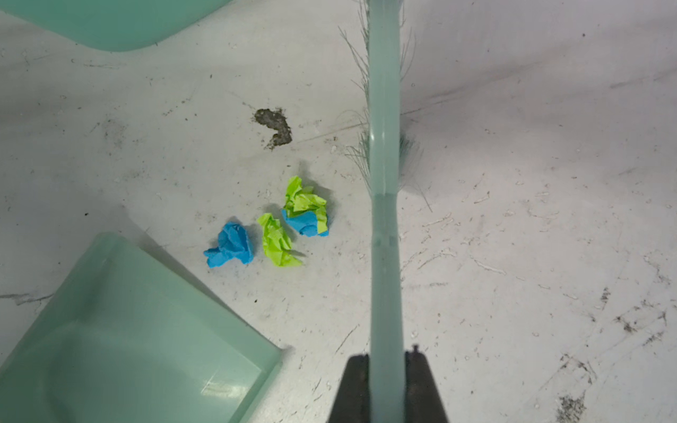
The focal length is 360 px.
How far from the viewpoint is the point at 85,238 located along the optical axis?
0.934 ft

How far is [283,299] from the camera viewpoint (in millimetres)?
253

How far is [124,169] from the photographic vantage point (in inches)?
10.96

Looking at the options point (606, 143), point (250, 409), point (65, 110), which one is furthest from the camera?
point (65, 110)

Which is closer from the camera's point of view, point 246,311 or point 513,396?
point 513,396

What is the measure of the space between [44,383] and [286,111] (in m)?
0.24

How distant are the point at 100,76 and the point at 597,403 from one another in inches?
15.61

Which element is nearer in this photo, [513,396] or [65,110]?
[513,396]

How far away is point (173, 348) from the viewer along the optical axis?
0.27 meters

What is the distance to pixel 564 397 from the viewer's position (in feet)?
0.71

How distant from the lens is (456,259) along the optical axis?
0.748 ft

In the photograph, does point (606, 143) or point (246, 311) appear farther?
point (246, 311)

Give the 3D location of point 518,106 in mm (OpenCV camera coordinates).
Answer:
(119, -65, 218)

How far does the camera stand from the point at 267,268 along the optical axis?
0.26 m

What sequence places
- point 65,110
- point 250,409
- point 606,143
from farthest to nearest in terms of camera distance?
point 65,110 > point 250,409 > point 606,143

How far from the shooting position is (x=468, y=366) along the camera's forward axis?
0.746 feet

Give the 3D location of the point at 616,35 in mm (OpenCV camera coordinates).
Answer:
(183, -108, 203)

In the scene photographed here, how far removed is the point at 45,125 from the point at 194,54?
12.5 cm

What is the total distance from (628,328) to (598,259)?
0.04 m

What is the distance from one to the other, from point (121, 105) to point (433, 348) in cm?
27.3

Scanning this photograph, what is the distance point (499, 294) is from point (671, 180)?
127 millimetres

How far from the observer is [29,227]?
0.29 meters

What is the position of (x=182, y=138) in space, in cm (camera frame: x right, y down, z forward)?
(-11.0, -5.1, 26.9)
